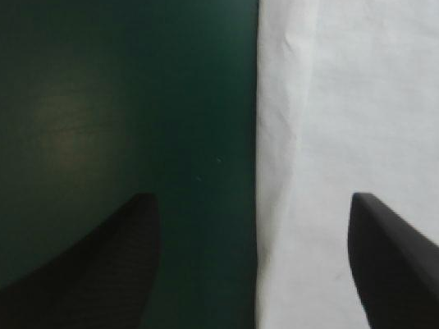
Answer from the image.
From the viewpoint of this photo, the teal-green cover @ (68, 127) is 0.196 metres away.
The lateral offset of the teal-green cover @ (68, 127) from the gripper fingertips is 0.089 metres to the left.
